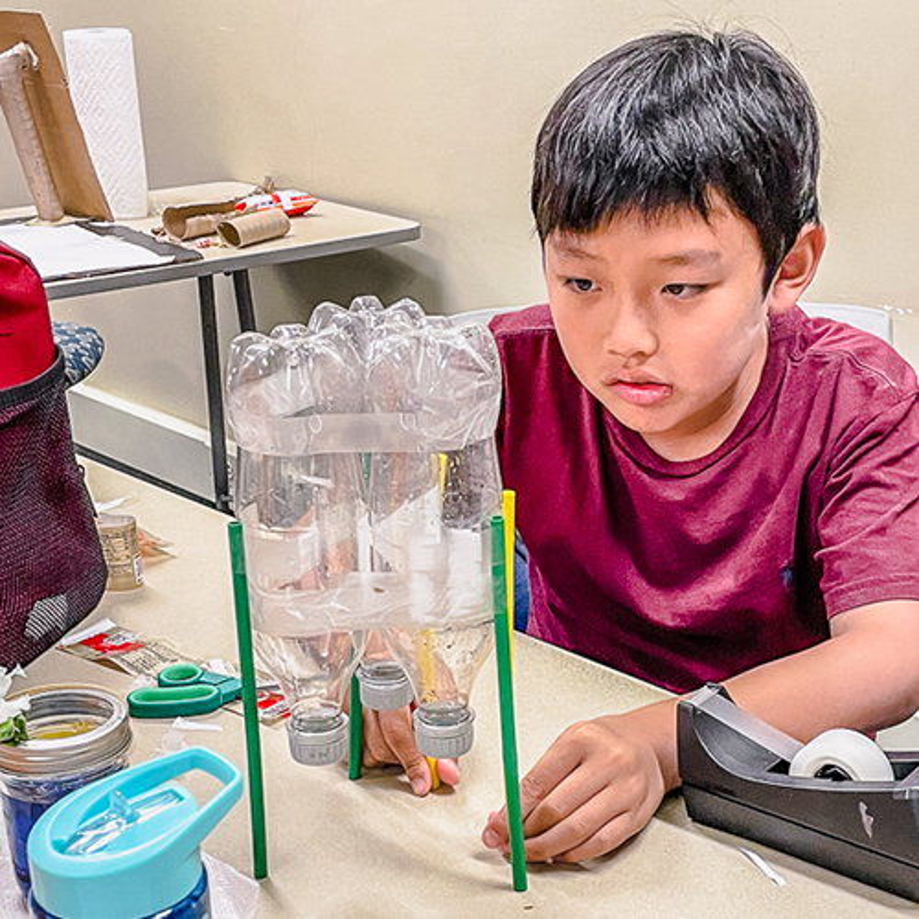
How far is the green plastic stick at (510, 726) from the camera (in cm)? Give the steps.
Opposite edges: (496, 516), (519, 891)
Real size ≈ 21.9 cm
Apparent size = sqrt((519 - 496)^2 + (891 - 516)^2) = 376 px
Focal length ≈ 1220 px
Depth = focal length * real size / apparent size = 1220 * 21.9 / 376 = 71.1 cm
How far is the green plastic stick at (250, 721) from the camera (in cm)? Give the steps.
Opposite edges: (234, 519), (262, 880)
Real size ≈ 21.8 cm
Apparent size = sqrt((262 - 234)^2 + (880 - 519)^2) = 362 px
Depth = focal length * real size / apparent size = 1220 * 21.8 / 362 = 73.5 cm
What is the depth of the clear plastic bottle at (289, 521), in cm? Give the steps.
Opposite edges: (294, 327), (302, 764)
Real size ≈ 25.2 cm
Apparent size = sqrt((302 - 294)^2 + (764 - 327)^2) = 437 px
Depth = focal length * real size / apparent size = 1220 * 25.2 / 437 = 70.4 cm
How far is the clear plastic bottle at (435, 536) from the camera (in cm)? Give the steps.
Opposite edges: (432, 317), (432, 758)
Real size ≈ 25.5 cm
Apparent size = 758 - 317 = 441 px
Depth = focal length * real size / apparent size = 1220 * 25.5 / 441 = 70.5 cm
